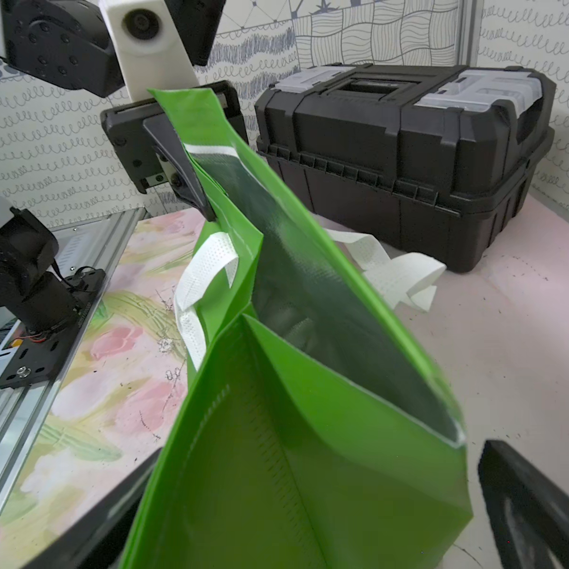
the black toolbox @ x=406, y=152 from gripper fingertips = 0.338 meters.
